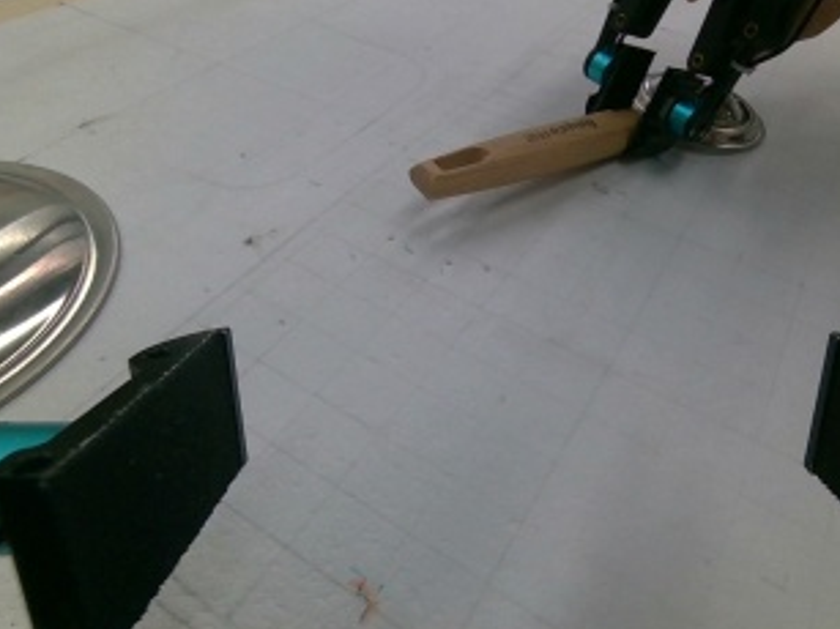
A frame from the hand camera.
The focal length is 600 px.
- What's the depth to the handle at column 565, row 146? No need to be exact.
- 25 centimeters
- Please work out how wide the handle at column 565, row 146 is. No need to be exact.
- 2 centimeters
